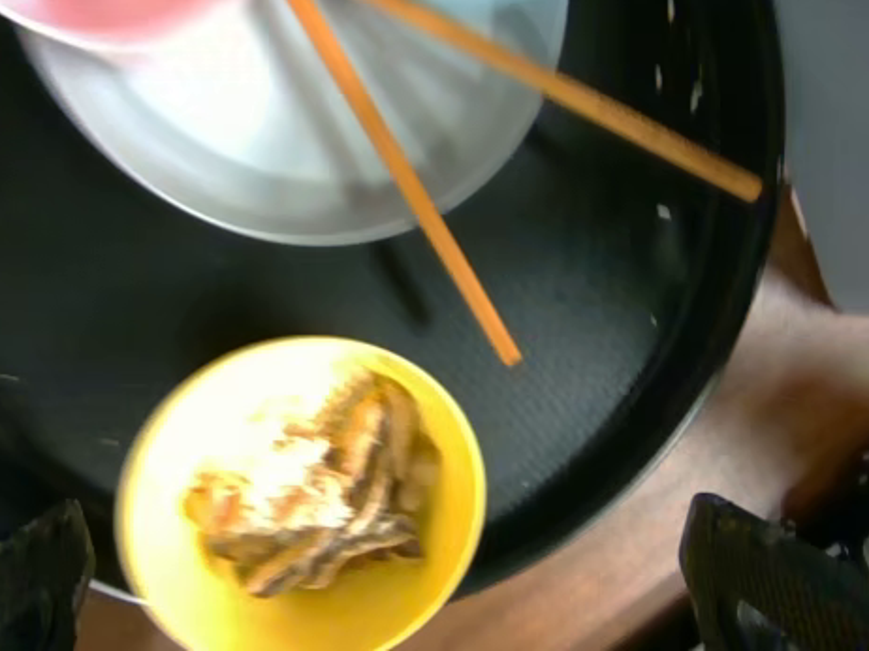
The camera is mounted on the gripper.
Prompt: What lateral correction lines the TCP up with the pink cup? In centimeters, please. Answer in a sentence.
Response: The lateral shift required before the jaws line up with the pink cup is 6 centimetres to the left.

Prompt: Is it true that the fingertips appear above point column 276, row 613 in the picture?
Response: Yes.

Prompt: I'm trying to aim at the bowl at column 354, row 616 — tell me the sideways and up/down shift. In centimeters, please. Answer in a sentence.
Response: Lining up the fingers on the bowl at column 354, row 616 means moving them 1 centimetre to the left and 12 centimetres down.

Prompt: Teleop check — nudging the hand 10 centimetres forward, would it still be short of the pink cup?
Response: no

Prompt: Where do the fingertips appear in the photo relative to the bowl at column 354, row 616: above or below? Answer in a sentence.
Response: In the photo, the fingertips are above the bowl at column 354, row 616.

